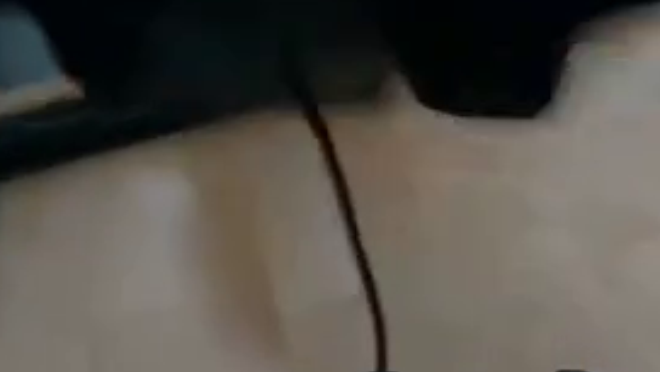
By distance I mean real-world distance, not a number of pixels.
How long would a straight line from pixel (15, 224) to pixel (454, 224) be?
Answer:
10.2 in
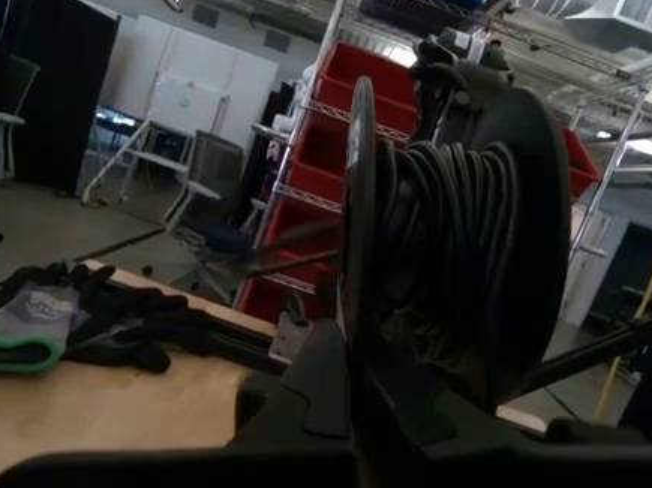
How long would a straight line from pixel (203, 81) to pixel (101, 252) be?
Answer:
85.1 in
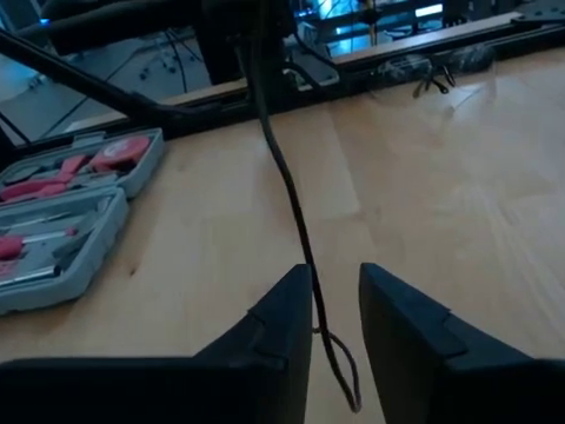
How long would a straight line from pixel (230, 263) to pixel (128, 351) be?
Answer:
3.3 in
